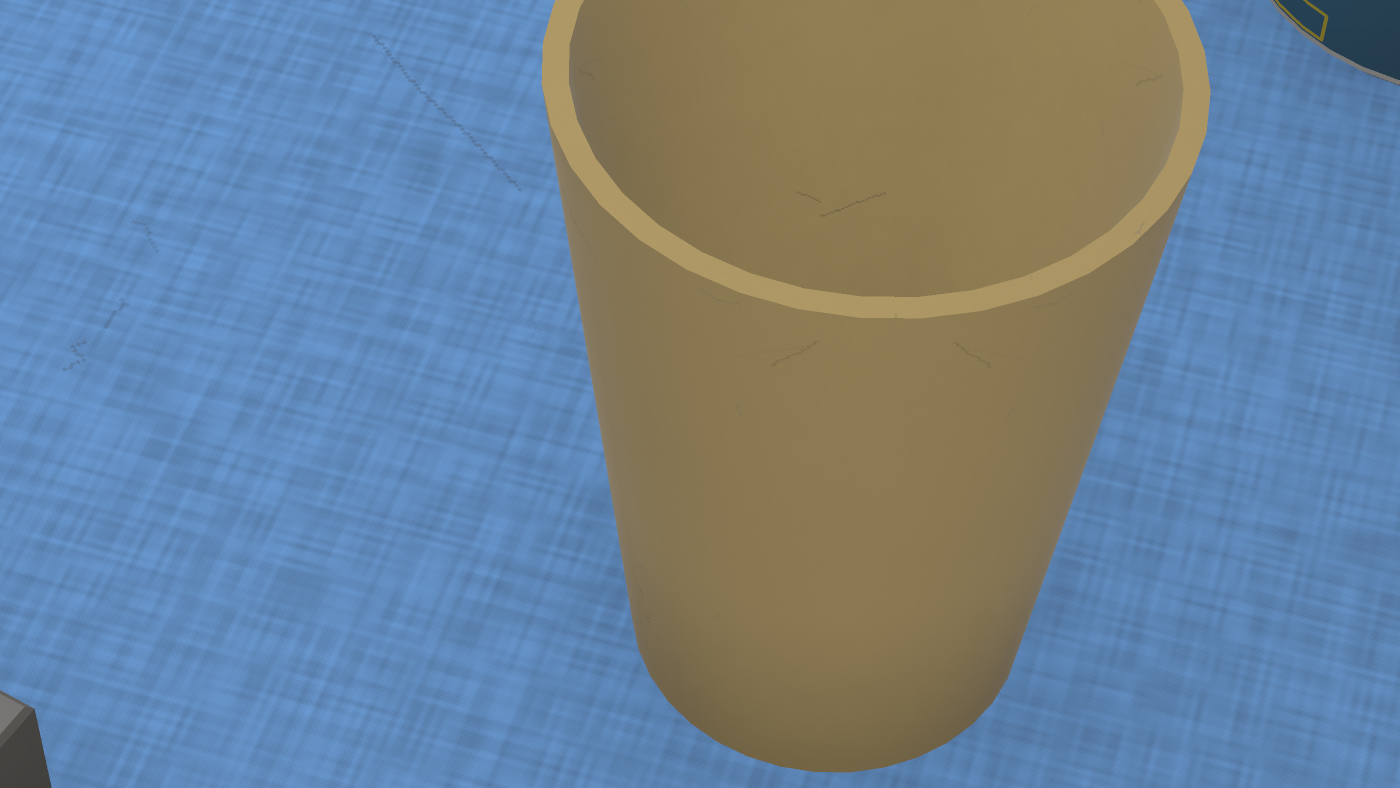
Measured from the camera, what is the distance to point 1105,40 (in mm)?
402

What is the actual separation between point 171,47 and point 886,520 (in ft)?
0.595

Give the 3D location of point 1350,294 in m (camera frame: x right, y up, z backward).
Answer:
(0.095, 0.014, -0.499)

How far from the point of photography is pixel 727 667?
0.428 meters

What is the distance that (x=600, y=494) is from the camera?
472 millimetres

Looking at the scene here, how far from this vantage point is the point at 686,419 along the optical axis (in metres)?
0.387

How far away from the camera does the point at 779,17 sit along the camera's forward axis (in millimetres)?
418

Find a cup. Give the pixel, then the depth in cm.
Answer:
[846,429], 37.6 cm

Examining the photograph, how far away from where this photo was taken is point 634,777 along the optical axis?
17.42 inches

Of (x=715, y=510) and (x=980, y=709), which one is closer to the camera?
(x=715, y=510)

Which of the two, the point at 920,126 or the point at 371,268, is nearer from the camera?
the point at 920,126

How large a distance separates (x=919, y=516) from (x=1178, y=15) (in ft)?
0.210

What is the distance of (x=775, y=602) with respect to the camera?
0.410 metres

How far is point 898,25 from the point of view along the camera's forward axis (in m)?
0.420

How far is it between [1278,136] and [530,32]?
115 millimetres

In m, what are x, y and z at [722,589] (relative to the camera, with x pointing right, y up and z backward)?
(0.003, -0.024, -0.413)

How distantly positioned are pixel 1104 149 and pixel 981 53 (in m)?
0.021

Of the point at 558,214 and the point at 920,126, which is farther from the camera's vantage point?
the point at 558,214
